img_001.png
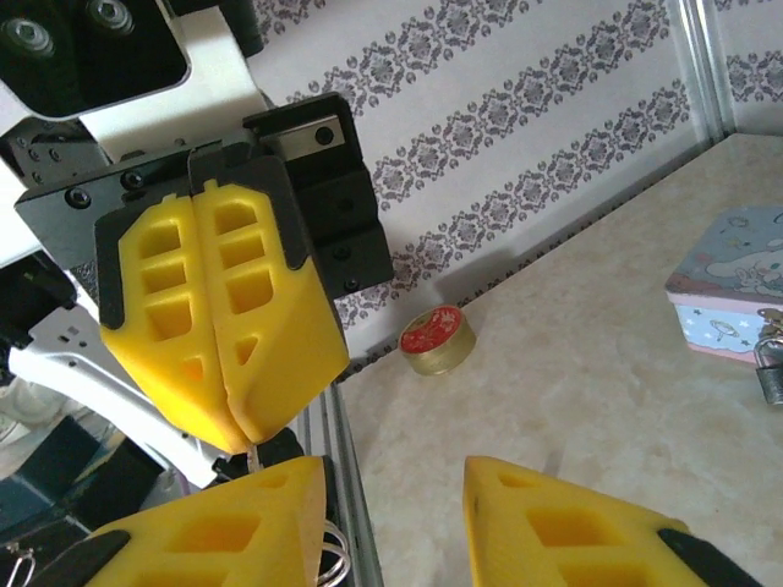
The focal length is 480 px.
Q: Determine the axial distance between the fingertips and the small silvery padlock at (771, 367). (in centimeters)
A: Approximately 24.1 centimetres.
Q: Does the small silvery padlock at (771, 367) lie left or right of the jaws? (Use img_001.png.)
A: Confirmed: right.
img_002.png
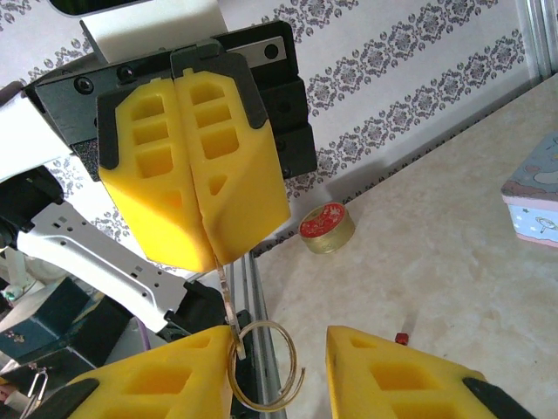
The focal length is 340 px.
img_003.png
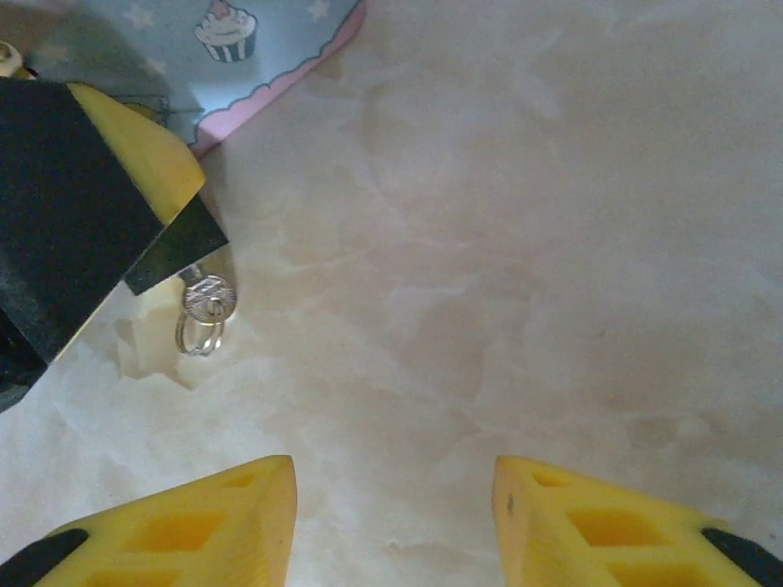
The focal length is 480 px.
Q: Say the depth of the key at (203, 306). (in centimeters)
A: Roughly 16.0 centimetres from the viewpoint.
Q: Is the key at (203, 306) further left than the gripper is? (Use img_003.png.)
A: Yes
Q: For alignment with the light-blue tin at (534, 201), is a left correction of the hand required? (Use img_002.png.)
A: No
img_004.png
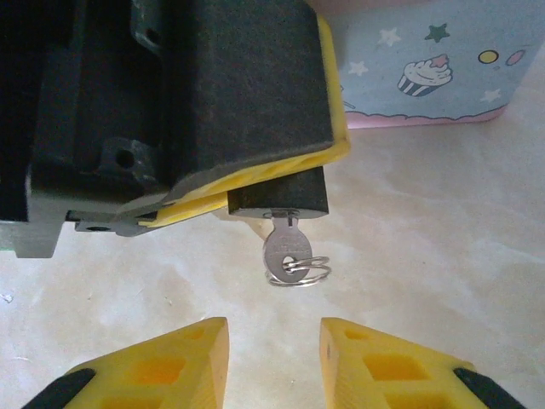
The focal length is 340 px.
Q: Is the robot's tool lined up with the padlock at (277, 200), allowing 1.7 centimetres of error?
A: No
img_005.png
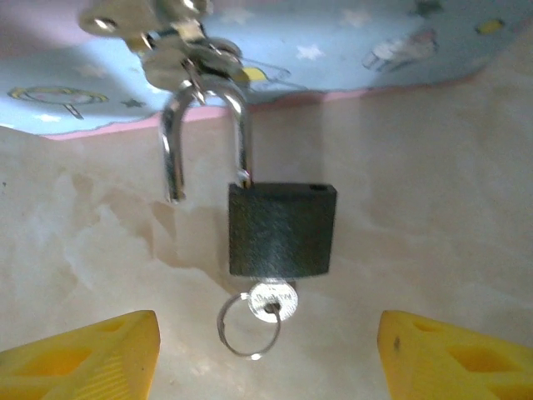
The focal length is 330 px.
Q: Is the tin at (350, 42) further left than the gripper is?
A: No
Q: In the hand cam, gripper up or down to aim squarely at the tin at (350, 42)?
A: Up, toward the tin at (350, 42).
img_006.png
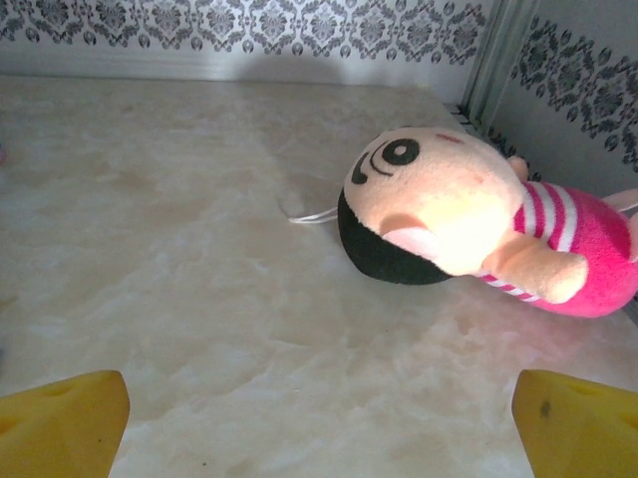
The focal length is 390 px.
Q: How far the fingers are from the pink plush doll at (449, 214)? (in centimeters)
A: The gap is 13.3 centimetres.
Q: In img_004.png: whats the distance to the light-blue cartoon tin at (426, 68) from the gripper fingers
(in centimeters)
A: It measures 9.5 centimetres.
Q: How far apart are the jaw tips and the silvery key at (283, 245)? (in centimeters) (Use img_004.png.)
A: The silvery key at (283, 245) is 2.9 centimetres away.
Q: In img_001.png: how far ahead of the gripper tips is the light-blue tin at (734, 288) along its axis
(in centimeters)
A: Roughly 28.4 centimetres.
